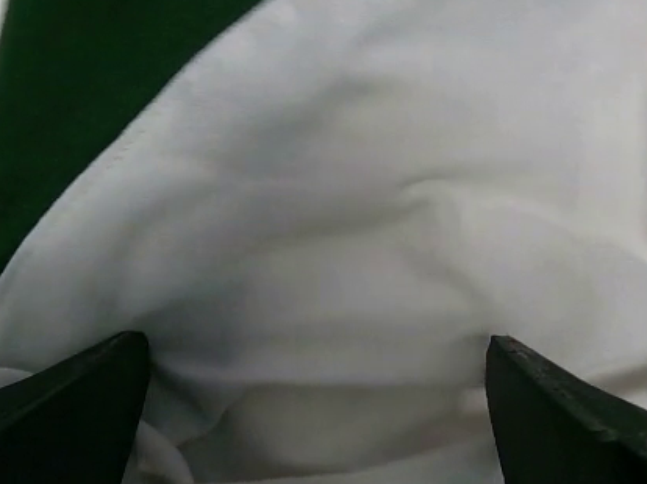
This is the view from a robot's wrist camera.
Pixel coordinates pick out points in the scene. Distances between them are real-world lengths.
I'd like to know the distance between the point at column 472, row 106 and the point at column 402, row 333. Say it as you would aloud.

six centimetres

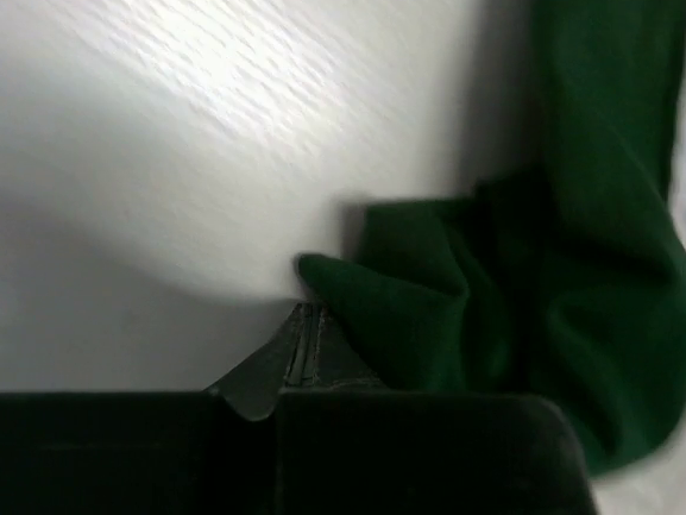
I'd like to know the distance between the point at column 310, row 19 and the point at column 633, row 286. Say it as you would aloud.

twelve centimetres

